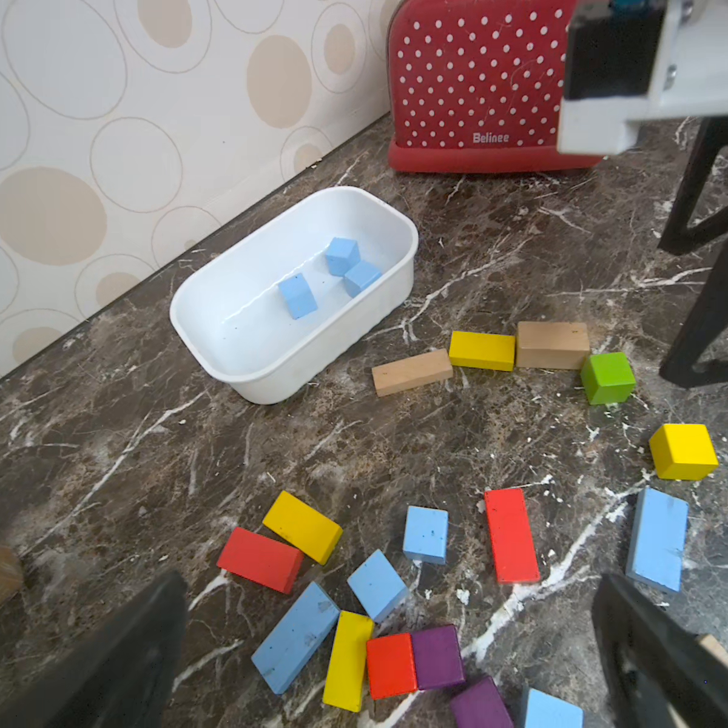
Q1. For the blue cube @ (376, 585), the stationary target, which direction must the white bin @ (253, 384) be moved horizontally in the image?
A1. right

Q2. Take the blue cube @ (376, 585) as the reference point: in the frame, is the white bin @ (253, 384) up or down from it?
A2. up

